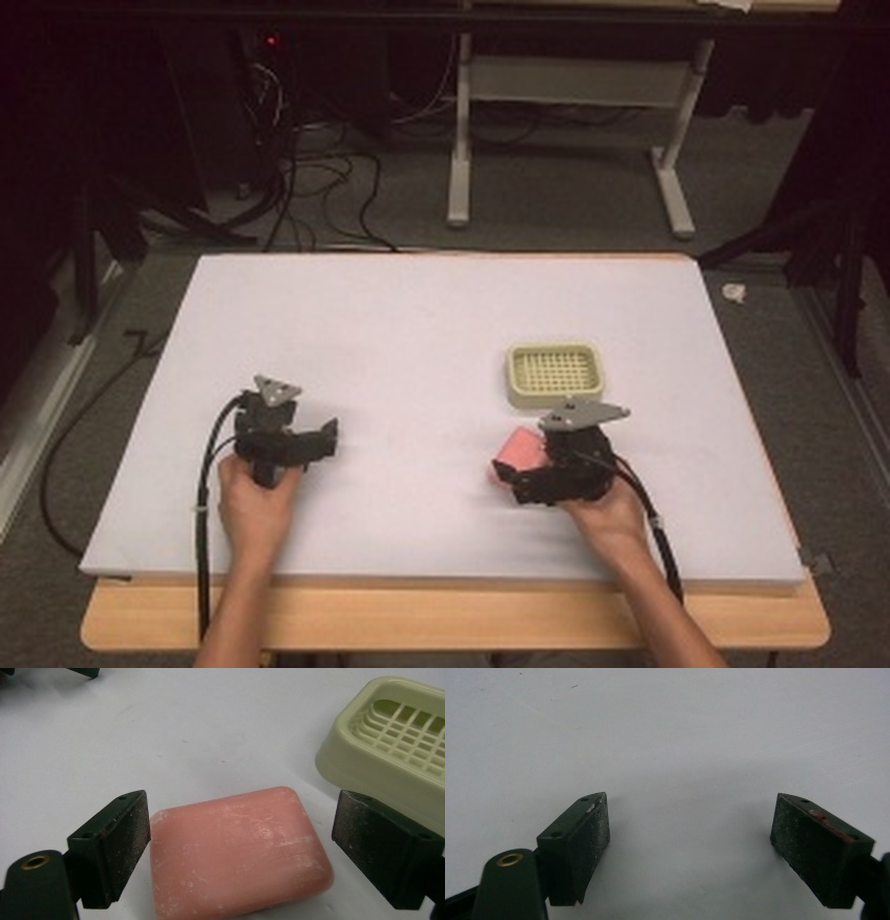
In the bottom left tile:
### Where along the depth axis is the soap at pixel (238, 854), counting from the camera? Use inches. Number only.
3.9

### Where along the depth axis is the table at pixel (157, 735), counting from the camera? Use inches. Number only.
7.2

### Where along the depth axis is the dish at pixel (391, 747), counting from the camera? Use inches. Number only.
5.6

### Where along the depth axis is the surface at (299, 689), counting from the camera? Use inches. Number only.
8.2

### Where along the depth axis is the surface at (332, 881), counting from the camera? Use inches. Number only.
3.7

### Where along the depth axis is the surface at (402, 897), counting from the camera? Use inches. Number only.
2.6

